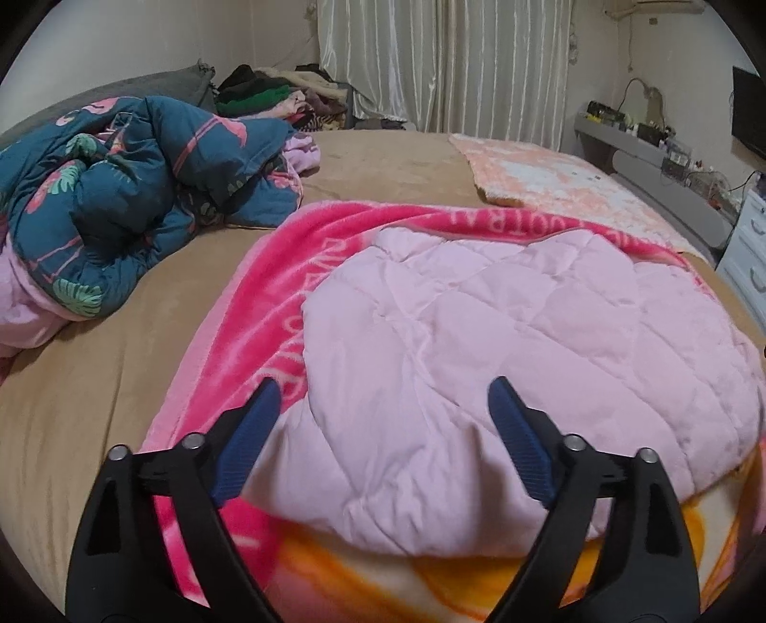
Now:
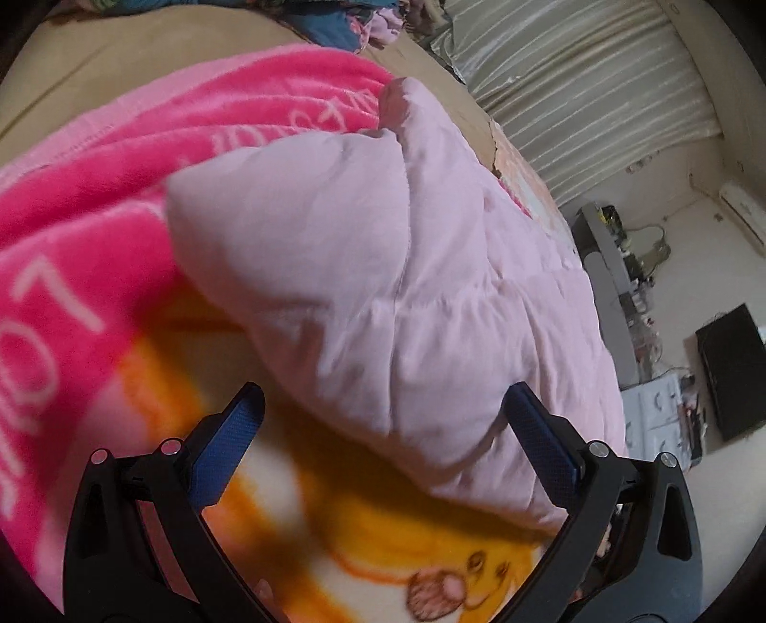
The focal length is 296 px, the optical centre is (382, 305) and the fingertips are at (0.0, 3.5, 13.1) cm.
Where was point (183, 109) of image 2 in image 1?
[215, 377]
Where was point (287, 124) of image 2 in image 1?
[288, 337]
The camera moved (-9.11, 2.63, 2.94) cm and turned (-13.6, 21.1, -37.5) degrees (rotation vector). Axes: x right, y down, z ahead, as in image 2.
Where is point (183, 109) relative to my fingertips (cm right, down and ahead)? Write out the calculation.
In image 1: (215, 377)
Lens distortion: too large to triangulate
Depth by eye: about 15.1 cm
Right of the camera: about -15.4 cm
Down from the camera: about -15.2 cm
Offset = (right, down, depth) - fingertips = (-15.4, -15.2, 15.1) - (0.0, 3.5, 13.1) = (-15.4, -18.7, 2.0) cm
If I closed now, would that point be between the fingertips? no
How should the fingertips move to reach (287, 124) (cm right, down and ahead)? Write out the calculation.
In image 1: (288, 337)
Lens distortion: too large to triangulate
Depth by eye: about 20.7 cm
Right of the camera: about -8.1 cm
Down from the camera: about -15.3 cm
Offset = (right, down, depth) - fingertips = (-8.1, -15.3, 20.7) - (0.0, 3.5, 13.1) = (-8.1, -18.8, 7.6) cm
If I closed now, would that point be between the fingertips? no
